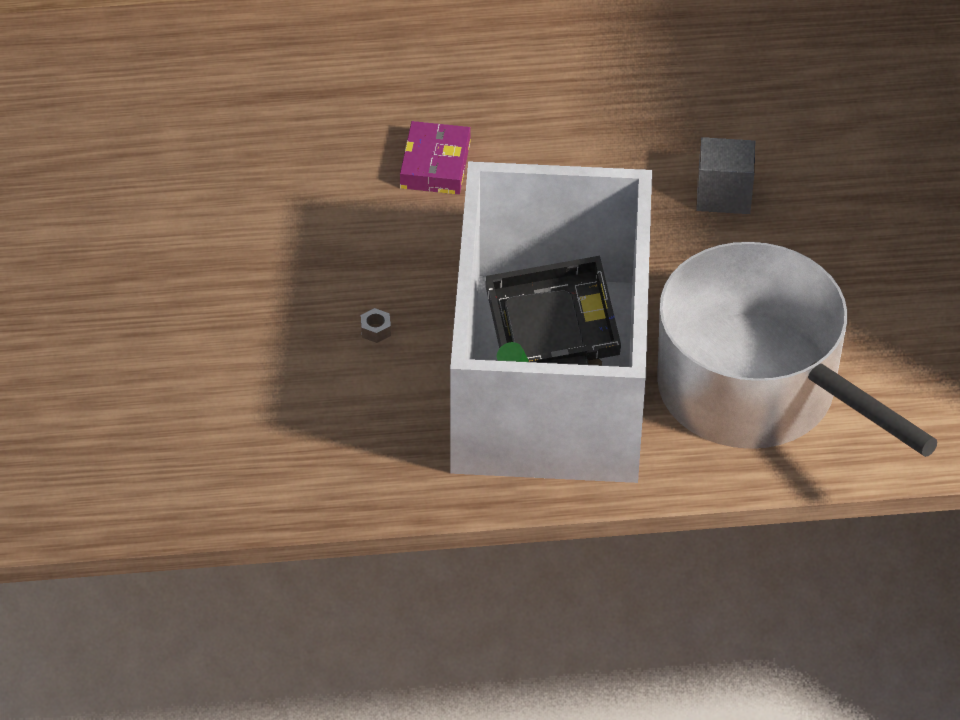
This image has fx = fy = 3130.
Can the hand, opened 0.4 feet, get around the box at (725, 175)?
Answer: Yes
